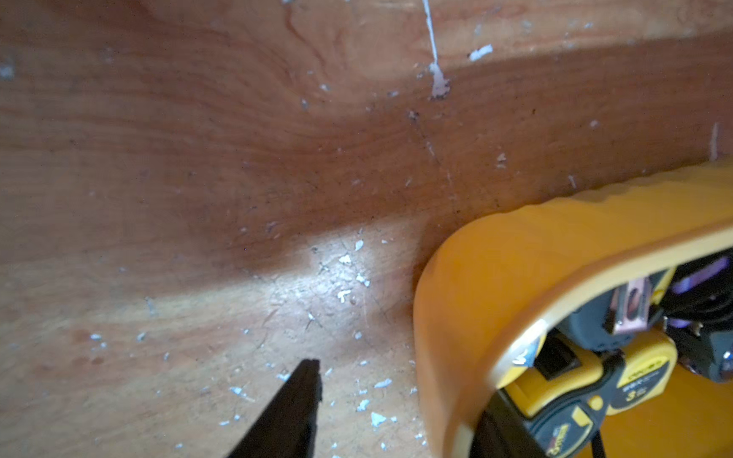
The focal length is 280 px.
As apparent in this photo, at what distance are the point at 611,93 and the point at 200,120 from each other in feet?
0.567

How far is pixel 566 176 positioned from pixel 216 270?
16.2cm

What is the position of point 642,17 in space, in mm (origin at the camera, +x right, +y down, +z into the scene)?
(121, -86, 113)

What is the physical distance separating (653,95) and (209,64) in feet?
0.635

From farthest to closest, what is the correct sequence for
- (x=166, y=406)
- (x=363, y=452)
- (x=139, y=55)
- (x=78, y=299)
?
(x=363, y=452), (x=166, y=406), (x=78, y=299), (x=139, y=55)

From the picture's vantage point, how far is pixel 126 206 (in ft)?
0.330

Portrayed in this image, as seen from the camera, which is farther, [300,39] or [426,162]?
[426,162]

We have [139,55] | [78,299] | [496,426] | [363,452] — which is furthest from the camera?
[363,452]

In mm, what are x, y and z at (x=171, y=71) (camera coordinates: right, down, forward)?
(-61, -46, 89)

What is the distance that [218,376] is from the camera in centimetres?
13.2

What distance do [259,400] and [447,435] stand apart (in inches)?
4.03

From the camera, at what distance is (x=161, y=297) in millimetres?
114

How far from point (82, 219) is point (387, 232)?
0.107 meters

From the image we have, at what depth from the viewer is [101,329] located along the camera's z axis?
0.374 ft

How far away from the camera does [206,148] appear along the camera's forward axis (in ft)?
0.325

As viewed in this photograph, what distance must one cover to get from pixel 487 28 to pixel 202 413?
19.5cm

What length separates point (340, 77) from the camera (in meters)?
0.099

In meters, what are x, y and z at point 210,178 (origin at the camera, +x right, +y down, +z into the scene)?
(-0.055, -0.017, 0.103)

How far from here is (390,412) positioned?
16.1 centimetres

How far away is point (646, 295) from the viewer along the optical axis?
4.13 inches

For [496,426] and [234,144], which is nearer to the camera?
[496,426]

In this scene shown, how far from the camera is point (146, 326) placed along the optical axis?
0.117 m

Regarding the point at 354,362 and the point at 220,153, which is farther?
the point at 354,362
